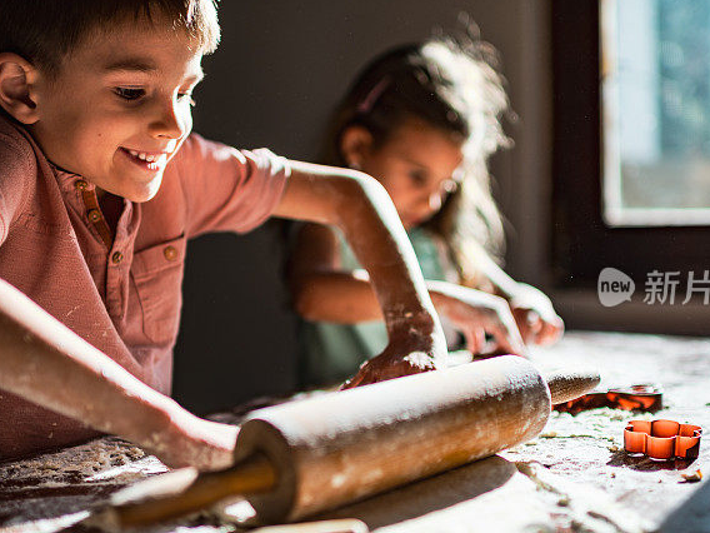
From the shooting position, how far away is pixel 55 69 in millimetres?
868

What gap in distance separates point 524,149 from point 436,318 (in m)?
1.19

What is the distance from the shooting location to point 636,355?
1.38 m

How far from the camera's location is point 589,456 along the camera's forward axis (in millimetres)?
804

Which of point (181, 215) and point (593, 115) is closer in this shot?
point (181, 215)

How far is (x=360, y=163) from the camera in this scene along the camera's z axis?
1598mm

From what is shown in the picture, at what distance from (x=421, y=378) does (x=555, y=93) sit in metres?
1.49

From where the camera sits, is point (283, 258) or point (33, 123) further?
point (283, 258)

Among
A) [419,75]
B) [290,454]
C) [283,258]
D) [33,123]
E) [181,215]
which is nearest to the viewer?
[290,454]

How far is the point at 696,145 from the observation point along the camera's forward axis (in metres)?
1.96

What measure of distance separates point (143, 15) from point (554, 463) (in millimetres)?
608

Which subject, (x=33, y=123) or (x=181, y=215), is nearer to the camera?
(x=33, y=123)

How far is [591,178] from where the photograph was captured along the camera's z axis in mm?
2014

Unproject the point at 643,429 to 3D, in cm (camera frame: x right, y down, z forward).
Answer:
(29, 17, 82)

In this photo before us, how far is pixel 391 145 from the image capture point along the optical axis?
61.2 inches

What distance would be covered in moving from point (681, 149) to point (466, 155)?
2.30ft

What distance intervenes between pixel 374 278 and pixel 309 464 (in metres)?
0.49

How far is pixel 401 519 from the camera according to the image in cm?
63

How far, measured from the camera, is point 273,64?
2052 millimetres

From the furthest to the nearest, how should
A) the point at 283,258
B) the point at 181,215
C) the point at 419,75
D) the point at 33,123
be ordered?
1. the point at 283,258
2. the point at 419,75
3. the point at 181,215
4. the point at 33,123

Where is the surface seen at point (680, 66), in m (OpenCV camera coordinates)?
(0.79, -0.48, 1.96)

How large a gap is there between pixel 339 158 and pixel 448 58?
1.05 ft

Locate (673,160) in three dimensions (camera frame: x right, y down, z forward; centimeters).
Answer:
(78, -26, 199)
